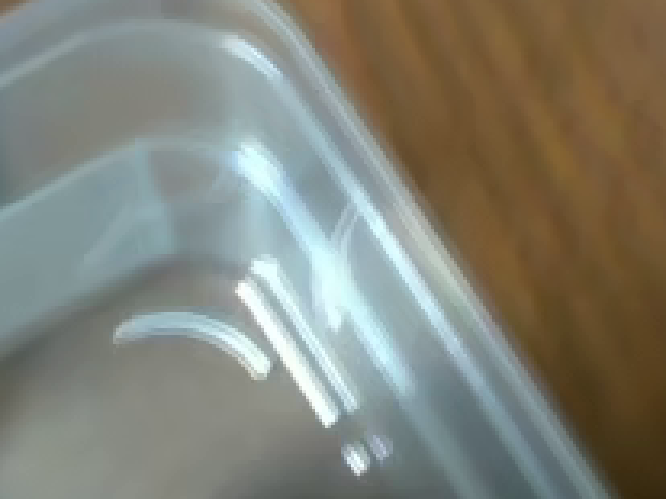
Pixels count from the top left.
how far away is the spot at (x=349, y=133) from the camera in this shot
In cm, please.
Close to 21.6 cm.
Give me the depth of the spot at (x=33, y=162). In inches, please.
Its depth is about 8.3 in.
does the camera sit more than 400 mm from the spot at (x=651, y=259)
nope
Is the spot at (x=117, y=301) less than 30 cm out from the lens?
yep
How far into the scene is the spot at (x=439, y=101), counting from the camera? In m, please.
Around 0.219 m.
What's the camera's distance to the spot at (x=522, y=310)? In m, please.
0.211 m, roughly.
